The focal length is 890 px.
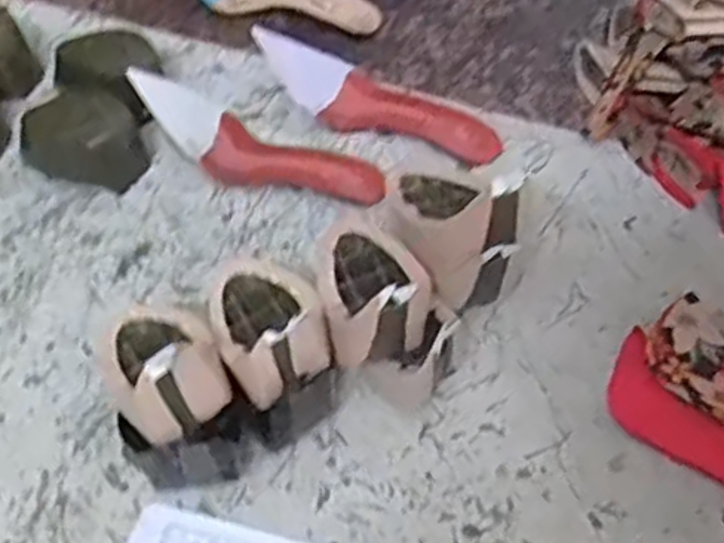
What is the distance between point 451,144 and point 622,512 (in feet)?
1.24

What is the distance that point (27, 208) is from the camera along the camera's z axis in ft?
2.60

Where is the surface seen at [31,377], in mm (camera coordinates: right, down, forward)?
(-256, 82, 675)

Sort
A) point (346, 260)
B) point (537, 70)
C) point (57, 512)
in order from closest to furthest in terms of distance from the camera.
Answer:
point (57, 512), point (346, 260), point (537, 70)

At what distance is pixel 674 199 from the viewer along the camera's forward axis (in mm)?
810

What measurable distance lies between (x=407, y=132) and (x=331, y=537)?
0.41 m

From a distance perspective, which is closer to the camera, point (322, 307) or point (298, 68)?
point (322, 307)

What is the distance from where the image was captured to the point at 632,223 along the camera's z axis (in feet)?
2.62

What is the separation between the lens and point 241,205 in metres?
0.80

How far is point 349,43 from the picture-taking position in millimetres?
954

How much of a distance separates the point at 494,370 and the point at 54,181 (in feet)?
1.42

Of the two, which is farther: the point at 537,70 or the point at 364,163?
the point at 537,70

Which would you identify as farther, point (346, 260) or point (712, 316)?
point (712, 316)

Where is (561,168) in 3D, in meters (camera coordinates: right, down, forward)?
(0.182, -0.093, 0.835)

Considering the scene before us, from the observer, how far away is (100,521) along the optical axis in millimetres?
599

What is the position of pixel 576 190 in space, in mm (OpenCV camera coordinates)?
(192, -71, 818)

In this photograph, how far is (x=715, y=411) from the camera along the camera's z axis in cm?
66.5

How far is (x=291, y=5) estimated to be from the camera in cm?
97.1

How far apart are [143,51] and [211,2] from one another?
0.14 metres

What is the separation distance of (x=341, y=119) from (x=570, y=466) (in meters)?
0.41

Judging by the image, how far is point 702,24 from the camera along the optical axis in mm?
866

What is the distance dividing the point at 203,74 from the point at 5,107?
200mm

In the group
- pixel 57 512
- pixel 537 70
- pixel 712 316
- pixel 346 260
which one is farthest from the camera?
pixel 537 70
